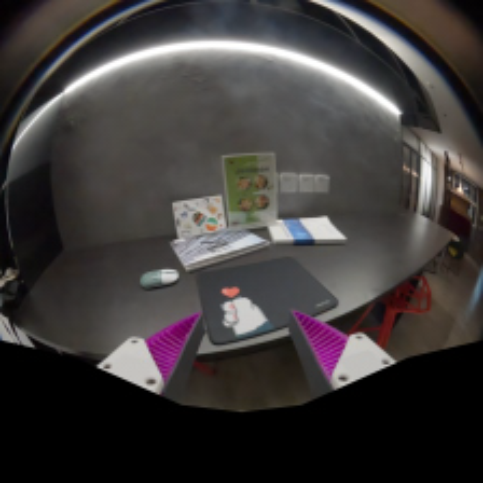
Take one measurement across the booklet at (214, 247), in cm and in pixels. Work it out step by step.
Actual size ≈ 30.3 cm
Endpoints: (176, 257), (258, 237)
Size in pixels = √((258 - 176)² + (257 - 237)²) = 84 px
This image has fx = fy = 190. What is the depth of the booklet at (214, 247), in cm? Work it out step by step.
Depth = focal length · actual size / size in pixels = 190 · 30.3 / 84 = 68.5 cm
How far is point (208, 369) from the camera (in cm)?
107.5
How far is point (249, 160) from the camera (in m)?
0.69
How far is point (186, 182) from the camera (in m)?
0.73
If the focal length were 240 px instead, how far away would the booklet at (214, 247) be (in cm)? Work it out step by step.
Depth = focal length · actual size / size in pixels = 240 · 30.3 / 84 = 86.6 cm
